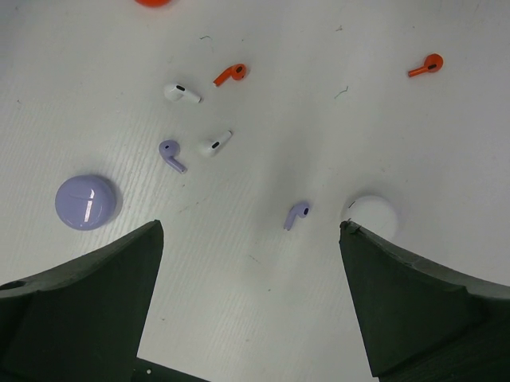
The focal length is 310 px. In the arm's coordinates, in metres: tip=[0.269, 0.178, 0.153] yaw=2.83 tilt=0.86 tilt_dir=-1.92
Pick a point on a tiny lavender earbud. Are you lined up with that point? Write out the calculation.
Tiny lavender earbud: at (300, 210)
Going straight down, the gripper lands at: (246, 204)
Gap right in the image ≈ 0.049 m
Gap up in the image ≈ -0.005 m
Image right, in the arm's axes = (cos(yaw), sin(yaw)) = (cos(2.83), sin(2.83)) = (-0.952, 0.307)
Image up, in the arm's axes = (-sin(yaw), cos(yaw)) = (-0.307, -0.952)
Move = gap right × image right + gap up × image up = 0.049 × (-0.952, 0.307) + (-0.005) × (-0.307, -0.952) = (-0.045, 0.020) m
Target = tip + move = (0.269, 0.178) + (-0.045, 0.020) = (0.224, 0.198) m
Distance to move = √((-0.045)² + 0.020²) = 0.049 m
Lined up (within 0.02 m)? 0.049 ≥ 0.02, so no
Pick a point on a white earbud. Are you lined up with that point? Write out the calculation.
White earbud: at (176, 91)
Going straight down, the gripper lands at: (246, 204)
Gap right in the image ≈ -0.062 m
Gap up in the image ≈ 0.101 m
Image right, in the arm's axes = (cos(yaw), sin(yaw)) = (cos(2.83), sin(2.83)) = (-0.952, 0.307)
Image up, in the arm's axes = (-sin(yaw), cos(yaw)) = (-0.307, -0.952)
Move = gap right × image right + gap up × image up = -0.062 × (-0.952, 0.307) + 0.101 × (-0.307, -0.952) = (0.028, -0.115) m
Target = tip + move = (0.269, 0.178) + (0.028, -0.115) = (0.297, 0.063) m
Distance to move = √(0.028² + (-0.115)²) = 0.118 m
Lined up (within 0.02 m)? 0.118 ≥ 0.02, so no
